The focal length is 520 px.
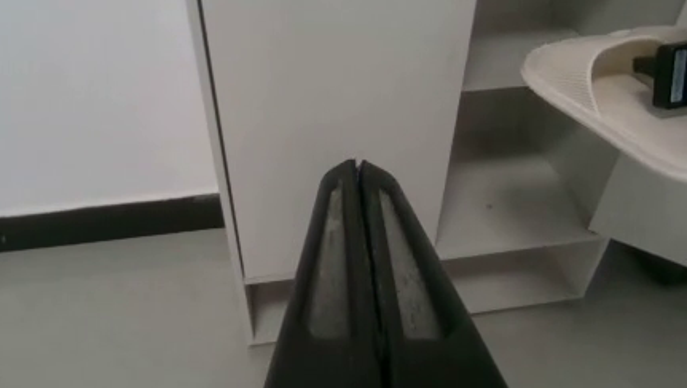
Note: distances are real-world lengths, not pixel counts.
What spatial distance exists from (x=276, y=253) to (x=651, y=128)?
0.384m

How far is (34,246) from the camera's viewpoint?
795 mm

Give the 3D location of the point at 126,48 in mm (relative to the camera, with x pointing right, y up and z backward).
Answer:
(-287, 191, -666)

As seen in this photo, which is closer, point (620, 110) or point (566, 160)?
point (620, 110)

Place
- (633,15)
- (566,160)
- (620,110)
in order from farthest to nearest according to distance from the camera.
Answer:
(566,160), (633,15), (620,110)

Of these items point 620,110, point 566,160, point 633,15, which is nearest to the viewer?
point 620,110

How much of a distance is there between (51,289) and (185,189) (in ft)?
0.819

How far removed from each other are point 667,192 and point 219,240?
0.616 meters

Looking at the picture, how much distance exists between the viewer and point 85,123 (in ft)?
2.338

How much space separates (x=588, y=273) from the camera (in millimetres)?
758

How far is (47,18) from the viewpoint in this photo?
62.6 centimetres

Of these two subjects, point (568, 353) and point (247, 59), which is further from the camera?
point (568, 353)

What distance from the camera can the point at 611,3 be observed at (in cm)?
62.1

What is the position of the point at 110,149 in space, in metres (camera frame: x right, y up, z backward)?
(-0.344, 0.066, -0.743)

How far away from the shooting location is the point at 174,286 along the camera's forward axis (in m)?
0.767

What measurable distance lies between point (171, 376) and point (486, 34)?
60.8cm

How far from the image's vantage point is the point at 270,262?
59.8 cm

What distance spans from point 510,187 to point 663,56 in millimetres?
406

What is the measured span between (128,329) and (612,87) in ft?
2.152

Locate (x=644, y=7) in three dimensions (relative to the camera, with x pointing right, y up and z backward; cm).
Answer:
(32.1, 19.9, -57.0)

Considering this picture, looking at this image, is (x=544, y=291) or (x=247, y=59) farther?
(x=544, y=291)

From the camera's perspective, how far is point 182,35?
667 mm

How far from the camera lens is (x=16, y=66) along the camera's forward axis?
65.1 cm
